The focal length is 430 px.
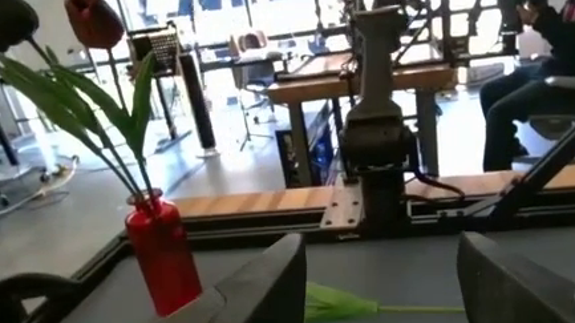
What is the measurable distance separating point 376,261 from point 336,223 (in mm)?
83

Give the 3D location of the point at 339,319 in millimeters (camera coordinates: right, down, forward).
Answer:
(51, 154, 409)

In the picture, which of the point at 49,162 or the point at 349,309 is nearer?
the point at 349,309

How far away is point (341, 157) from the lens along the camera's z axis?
20.28 inches

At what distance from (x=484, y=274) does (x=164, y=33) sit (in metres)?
4.209

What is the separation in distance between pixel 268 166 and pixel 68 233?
1.426 m

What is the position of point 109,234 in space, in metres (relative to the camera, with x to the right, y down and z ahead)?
(-1.100, 0.461, 2.824)

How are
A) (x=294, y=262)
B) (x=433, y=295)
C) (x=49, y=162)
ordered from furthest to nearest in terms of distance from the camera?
(x=49, y=162), (x=433, y=295), (x=294, y=262)

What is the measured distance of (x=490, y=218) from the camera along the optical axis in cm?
49.2

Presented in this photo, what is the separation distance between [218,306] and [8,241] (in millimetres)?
3475

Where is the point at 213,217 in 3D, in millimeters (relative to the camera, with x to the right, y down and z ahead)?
(-109, 85, 665)

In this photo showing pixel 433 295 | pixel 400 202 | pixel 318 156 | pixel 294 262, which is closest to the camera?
pixel 294 262

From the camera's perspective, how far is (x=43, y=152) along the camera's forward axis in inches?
168.46

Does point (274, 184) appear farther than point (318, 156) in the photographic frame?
Yes

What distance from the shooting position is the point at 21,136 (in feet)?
14.533

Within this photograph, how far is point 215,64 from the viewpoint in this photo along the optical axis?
417.3 centimetres

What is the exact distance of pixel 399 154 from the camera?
0.490 meters

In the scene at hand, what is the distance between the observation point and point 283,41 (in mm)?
4229

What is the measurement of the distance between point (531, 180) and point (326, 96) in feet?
4.378

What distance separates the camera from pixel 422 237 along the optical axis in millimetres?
515

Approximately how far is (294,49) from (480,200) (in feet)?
12.181

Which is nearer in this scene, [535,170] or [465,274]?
[465,274]

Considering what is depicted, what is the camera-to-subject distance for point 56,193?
3780mm
